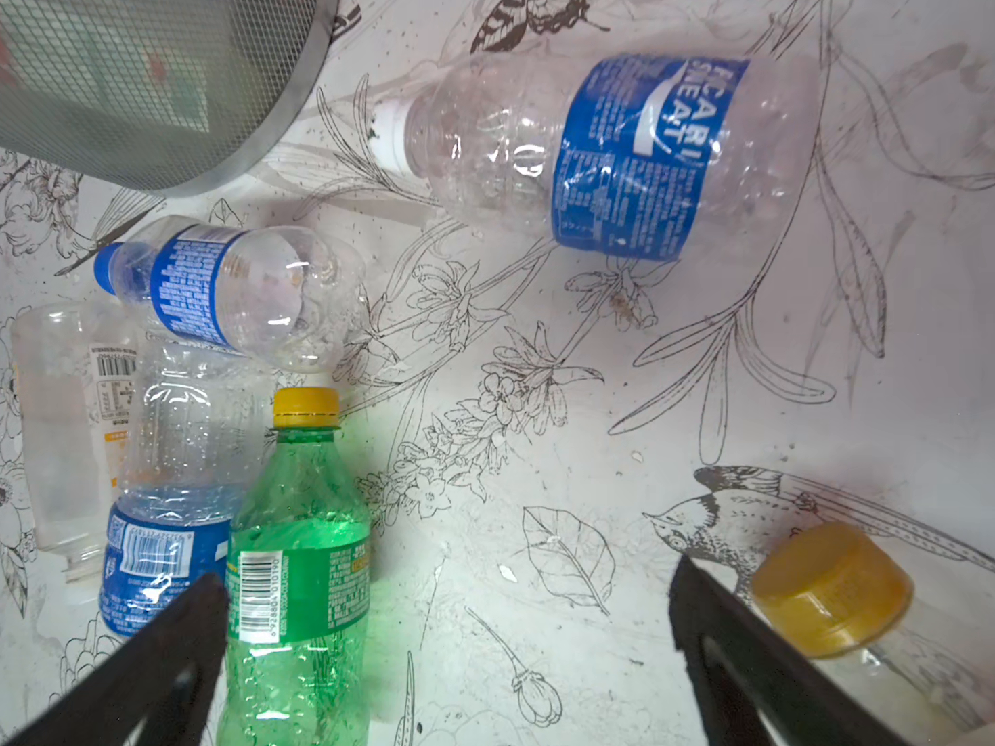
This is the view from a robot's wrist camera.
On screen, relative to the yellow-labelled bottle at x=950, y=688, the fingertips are higher.
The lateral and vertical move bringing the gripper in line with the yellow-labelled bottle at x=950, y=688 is 7 inches to the right and 3 inches down.
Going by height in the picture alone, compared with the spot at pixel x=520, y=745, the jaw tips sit higher.
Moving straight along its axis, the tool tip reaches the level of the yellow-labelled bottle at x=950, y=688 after 1 inch.
